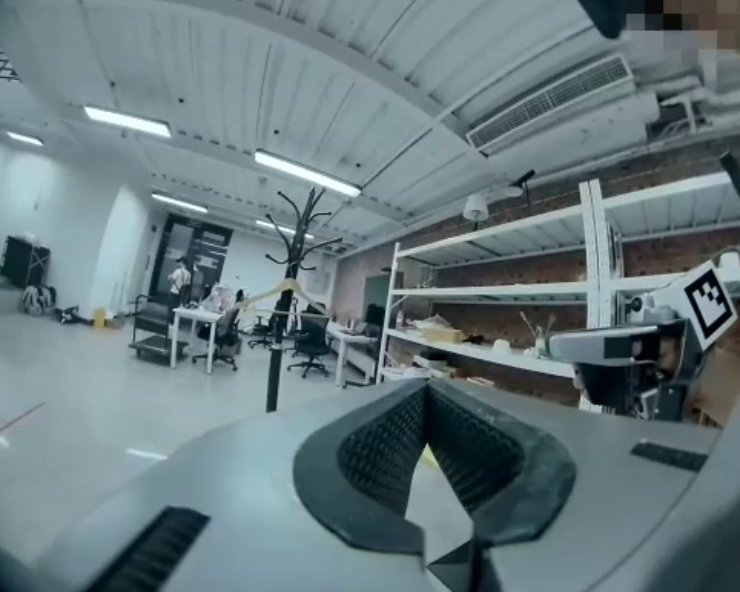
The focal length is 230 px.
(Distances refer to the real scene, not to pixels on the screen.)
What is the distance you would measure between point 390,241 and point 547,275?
2979mm

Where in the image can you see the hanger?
[280,286]

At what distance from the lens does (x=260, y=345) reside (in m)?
5.14

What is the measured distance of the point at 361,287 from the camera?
4.93 meters

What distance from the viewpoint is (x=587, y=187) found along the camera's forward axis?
79.3 centimetres

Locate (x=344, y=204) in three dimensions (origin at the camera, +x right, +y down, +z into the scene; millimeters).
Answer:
(-377, -1242, 3067)

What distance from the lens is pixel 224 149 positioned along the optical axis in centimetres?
256.8

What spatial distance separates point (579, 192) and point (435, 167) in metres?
1.57

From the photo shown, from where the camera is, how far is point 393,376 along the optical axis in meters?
2.31

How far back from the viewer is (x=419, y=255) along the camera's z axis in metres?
2.41

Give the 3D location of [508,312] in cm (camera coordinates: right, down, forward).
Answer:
(123.3, 17.0, 184.1)

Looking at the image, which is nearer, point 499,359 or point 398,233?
point 499,359

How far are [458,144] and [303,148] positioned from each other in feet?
5.94

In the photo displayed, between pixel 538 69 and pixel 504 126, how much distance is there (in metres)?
0.49

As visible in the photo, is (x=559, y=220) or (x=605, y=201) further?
(x=559, y=220)

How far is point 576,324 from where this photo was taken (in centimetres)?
128.6

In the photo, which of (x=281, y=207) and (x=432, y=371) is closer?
(x=432, y=371)

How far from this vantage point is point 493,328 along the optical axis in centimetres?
197.3
